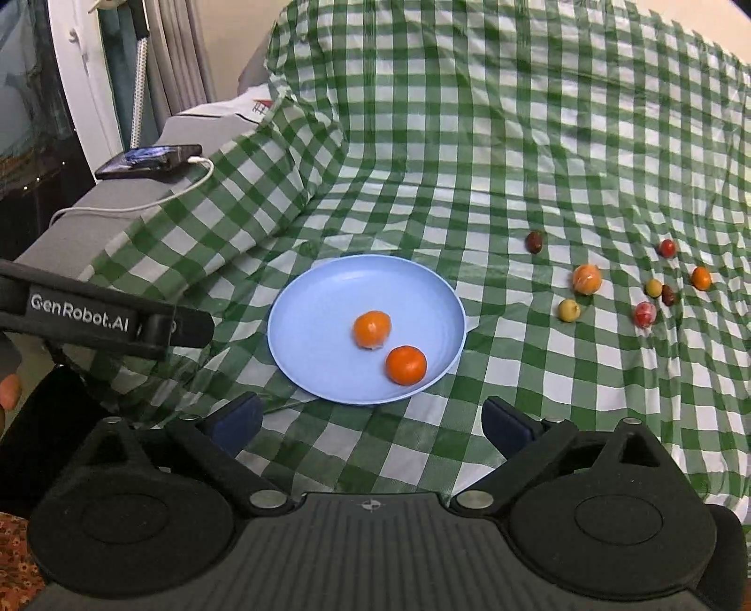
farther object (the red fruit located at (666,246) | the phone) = red fruit
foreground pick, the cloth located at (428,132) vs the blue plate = blue plate
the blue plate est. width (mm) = 197
